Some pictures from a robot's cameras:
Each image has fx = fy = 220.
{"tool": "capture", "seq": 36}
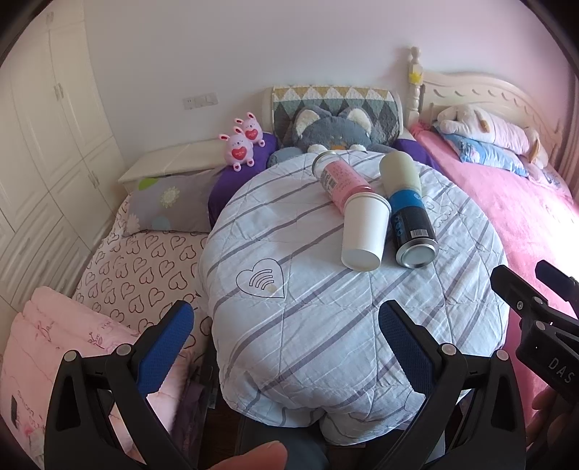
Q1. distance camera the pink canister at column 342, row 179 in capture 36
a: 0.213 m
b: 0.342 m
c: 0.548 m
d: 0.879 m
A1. b

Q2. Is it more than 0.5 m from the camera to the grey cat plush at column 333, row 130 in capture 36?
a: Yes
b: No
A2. a

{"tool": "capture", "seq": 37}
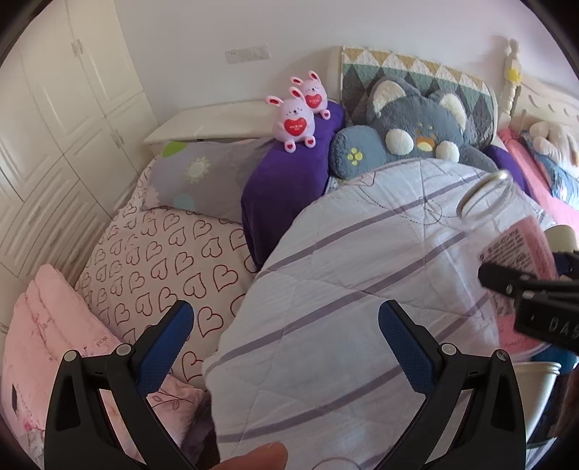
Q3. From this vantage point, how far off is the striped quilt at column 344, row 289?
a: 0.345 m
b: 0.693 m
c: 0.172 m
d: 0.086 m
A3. c

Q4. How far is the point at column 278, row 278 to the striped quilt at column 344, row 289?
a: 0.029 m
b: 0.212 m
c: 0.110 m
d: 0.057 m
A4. d

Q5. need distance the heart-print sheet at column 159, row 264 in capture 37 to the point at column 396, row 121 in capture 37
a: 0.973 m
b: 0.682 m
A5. a

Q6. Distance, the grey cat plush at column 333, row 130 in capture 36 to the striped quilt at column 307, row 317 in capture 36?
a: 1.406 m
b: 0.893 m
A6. b

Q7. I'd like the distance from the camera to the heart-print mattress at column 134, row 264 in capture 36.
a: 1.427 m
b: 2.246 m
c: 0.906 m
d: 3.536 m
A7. c

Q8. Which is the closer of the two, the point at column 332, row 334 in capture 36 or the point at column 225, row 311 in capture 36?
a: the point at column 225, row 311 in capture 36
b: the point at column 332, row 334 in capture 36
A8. b

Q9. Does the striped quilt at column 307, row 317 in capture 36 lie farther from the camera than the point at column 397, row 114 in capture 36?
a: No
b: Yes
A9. a

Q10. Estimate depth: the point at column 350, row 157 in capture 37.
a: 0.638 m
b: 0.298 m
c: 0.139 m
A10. a

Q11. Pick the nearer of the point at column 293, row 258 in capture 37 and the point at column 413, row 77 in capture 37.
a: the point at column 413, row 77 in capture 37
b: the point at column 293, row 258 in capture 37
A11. b

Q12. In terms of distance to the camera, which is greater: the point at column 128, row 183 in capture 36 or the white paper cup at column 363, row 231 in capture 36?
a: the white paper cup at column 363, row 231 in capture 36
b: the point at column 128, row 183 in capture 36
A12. b

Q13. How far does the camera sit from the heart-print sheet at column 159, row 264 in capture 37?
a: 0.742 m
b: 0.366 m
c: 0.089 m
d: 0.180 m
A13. a

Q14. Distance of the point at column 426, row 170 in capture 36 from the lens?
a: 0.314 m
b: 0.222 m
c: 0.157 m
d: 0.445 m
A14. d

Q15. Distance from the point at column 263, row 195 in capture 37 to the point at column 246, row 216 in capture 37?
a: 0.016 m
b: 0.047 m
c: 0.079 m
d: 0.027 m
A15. c

